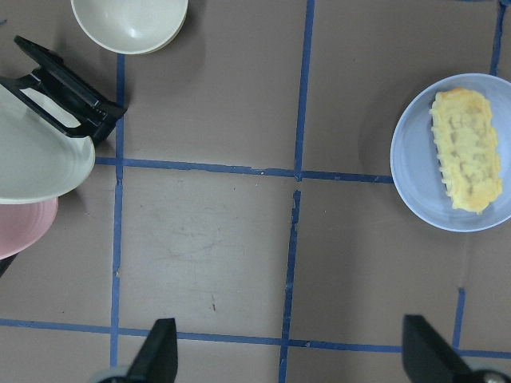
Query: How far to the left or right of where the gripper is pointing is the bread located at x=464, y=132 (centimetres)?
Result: right: 23.1 cm
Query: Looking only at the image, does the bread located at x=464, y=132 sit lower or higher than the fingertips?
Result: higher
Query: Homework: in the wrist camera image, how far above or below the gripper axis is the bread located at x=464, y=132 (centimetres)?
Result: up: 9.8 cm
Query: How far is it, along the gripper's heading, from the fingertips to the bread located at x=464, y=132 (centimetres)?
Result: 29.4 cm
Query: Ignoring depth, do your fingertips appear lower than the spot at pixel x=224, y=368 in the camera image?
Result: no
